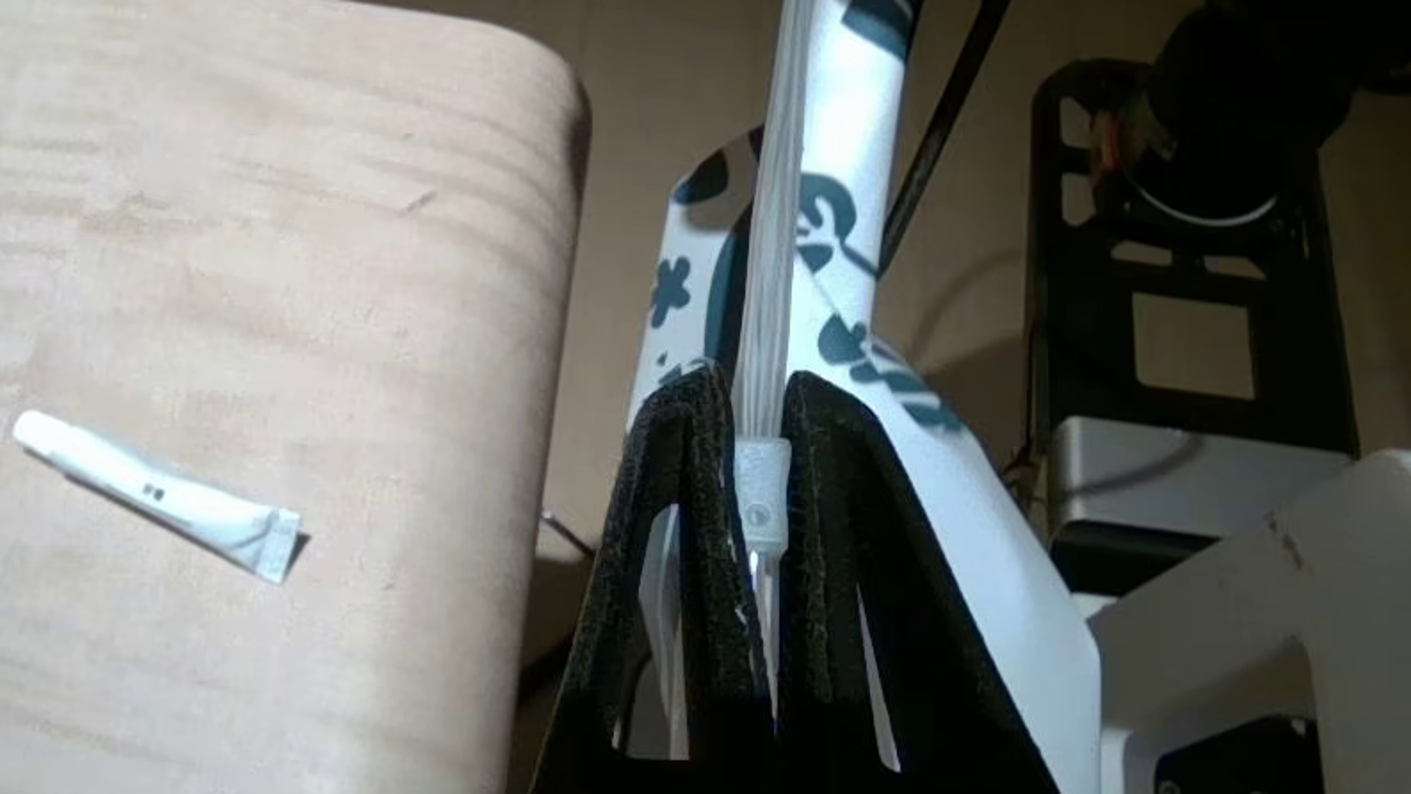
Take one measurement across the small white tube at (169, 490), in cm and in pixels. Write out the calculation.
Real size ≈ 7.5 cm
Opposite edges: (19, 415), (293, 552)
Apparent size = sqrt((293 - 19)^2 + (552 - 415)^2) = 306 px
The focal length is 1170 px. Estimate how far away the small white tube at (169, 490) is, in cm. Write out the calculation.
Depth = focal length * real size / apparent size = 1170 * 7.5 / 306 = 28.7 cm
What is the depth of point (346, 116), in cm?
33.8
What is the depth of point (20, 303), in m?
0.302
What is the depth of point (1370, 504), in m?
0.297
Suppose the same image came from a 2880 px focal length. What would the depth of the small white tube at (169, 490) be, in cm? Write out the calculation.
Depth = focal length * real size / apparent size = 2880 * 7.5 / 306 = 70.6 cm
